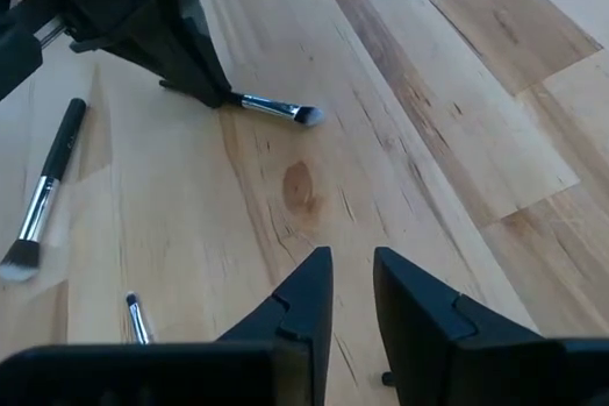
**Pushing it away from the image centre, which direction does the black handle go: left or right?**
Left.

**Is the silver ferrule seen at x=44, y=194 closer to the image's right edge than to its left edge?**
No.

